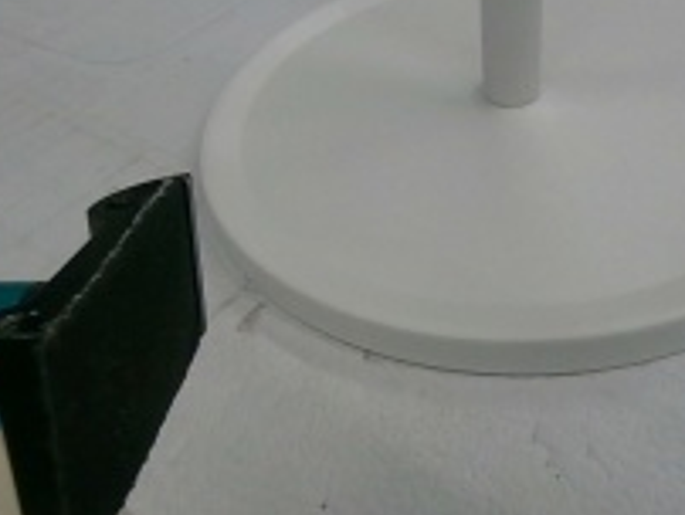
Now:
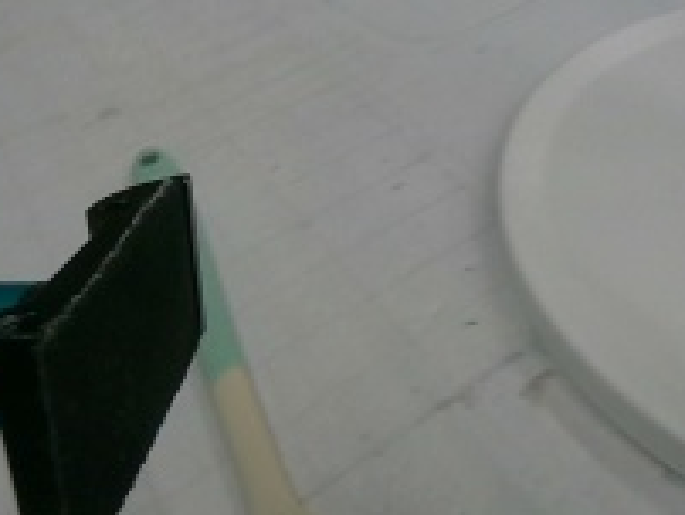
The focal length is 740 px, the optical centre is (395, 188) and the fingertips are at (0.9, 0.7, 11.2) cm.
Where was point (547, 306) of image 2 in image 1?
[253, 253]
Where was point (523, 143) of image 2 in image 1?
[221, 125]
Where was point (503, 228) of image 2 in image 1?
[207, 199]
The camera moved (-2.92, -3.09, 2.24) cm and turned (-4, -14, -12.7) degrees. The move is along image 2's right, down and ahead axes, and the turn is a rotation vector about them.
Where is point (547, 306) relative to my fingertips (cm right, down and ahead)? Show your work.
Match in image 1: (253, 253)
Lens distortion: small
With the camera's turn undone = (253, 253) rotated by (4, 14, 12.7) degrees = (429, 188)
Disparity in x = 429 - 547 = -118 px
Pixels from centre = 429 - 395 = 34 px
Depth = (focal length * move right - pixels from centre * move ahead) / disparity = (740 * (-2.92) - 34 * 2.24) / (-118) = (-2160.8 - 76.16) / (-118) = -2236.96 / (-118) = 19.0 cm
Right of the camera = (x - centre x) * depth / focal length = (547 - 395) * 19.0 / 740 = 3.9 cm
Down from the camera = (y - centre y) * depth / focal length = (306 - 188) * 19.0 / 740 = 3.0 cm
From the fingertips = (right, down, depth) - fingertips = (3.9, 3.0, 19.0) - (0.9, 0.7, 11.2) = (3.0, 2.3, 7.8) cm
Between the fingers? no
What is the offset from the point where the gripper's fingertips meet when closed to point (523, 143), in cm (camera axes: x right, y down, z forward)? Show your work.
Match in image 1: (221, 125)
Lens distortion: small
With the camera's turn undone = (221, 125) rotated by (4, 14, 12.7) degrees = (426, 58)
Disparity in x = 426 - 523 = -97 px
Pixels from centre = 426 - 395 = 31 px
Depth = (focal length * move right - pixels from centre * move ahead) / disparity = (740 * (-2.92) - 31 * 2.24) / (-97) = (-2160.8 - 69.44) / (-97) = -2230.24 / (-97) = 23.0 cm
Right of the camera = (x - centre x) * depth / focal length = (523 - 395) * 23.0 / 740 = 4.0 cm
Down from the camera = (y - centre y) * depth / focal length = (143 - 188) * 23.0 / 740 = -1.4 cm
From the fingertips = (right, down, depth) - fingertips = (4.0, -1.4, 23.0) - (0.9, 0.7, 11.2) = (3.1, -2.1, 11.8) cm
Between the fingers? no
